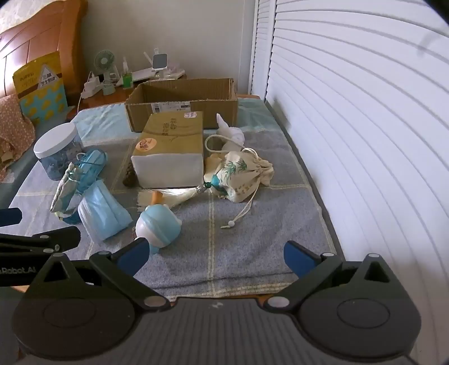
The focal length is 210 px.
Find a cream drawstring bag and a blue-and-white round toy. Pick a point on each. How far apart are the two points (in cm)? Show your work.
Cream drawstring bag: pixel (236, 174), depth ≈ 25.5 cm
Blue-and-white round toy: pixel (158, 223), depth ≈ 20.7 cm
Difference across the image ≈ 9.9 cm
Depth difference = 25.5 - 20.7 = 4.8 cm
Total distance = sqrt(difference across the image^2 + depth difference^2) = sqrt(9.9^2 + 4.8^2) = 11.0 cm
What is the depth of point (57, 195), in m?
0.226
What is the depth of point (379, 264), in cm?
6.6
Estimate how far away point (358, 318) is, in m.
0.040
